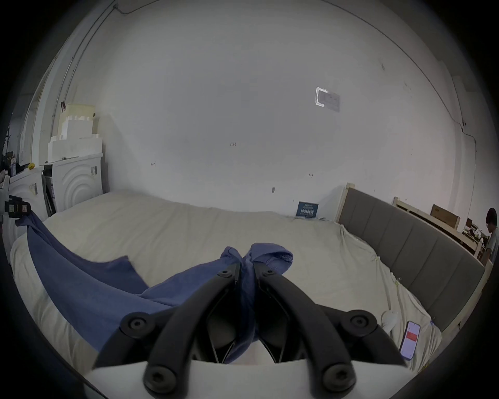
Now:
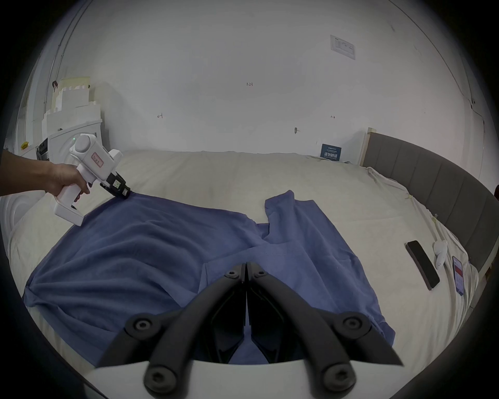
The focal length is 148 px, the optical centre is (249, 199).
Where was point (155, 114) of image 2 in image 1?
[149, 160]
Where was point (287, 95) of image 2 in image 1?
[267, 156]
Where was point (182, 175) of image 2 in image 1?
[163, 237]
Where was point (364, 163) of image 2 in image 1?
[340, 219]
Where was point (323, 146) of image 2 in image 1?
[300, 203]
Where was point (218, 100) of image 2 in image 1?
[204, 158]
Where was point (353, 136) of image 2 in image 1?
[331, 192]
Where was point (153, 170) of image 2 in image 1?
[141, 225]
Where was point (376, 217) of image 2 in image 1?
[317, 292]
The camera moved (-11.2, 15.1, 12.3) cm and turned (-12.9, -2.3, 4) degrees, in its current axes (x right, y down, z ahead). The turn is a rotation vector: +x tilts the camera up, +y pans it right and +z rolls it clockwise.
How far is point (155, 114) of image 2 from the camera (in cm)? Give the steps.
Same point in image 1: (149, 160)
Lens distortion: too large to triangulate
Depth by eye ≈ 83.6 cm
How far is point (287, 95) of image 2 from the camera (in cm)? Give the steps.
Same point in image 1: (267, 156)
Lens distortion: too large to triangulate
Depth by eye ≈ 80.8 cm
